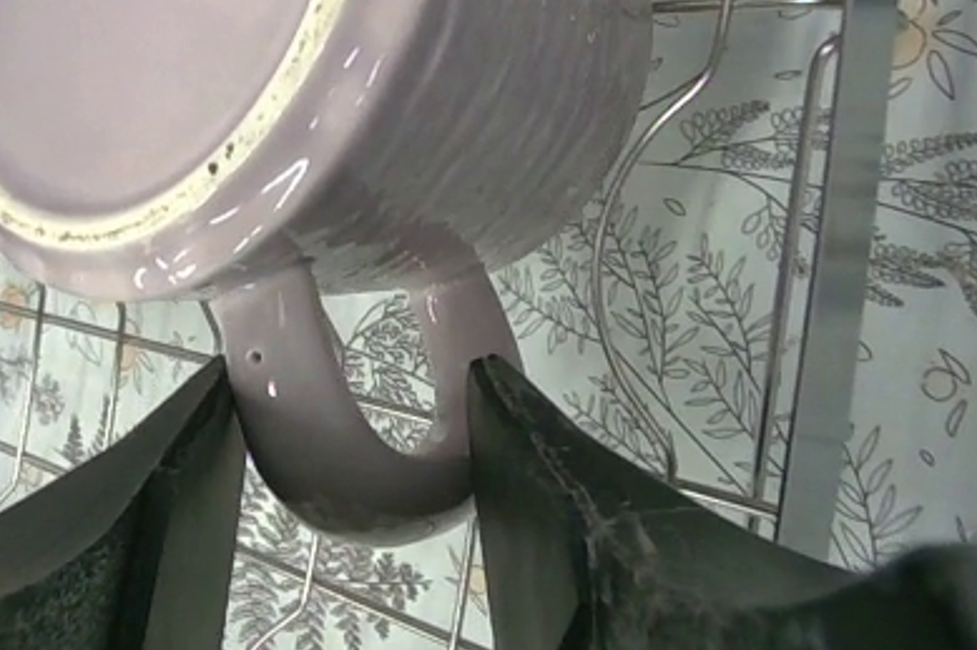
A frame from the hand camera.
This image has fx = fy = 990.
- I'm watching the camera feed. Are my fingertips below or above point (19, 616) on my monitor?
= above
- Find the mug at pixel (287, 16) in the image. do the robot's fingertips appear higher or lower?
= lower
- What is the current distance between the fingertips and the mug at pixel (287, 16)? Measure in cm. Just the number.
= 5.8
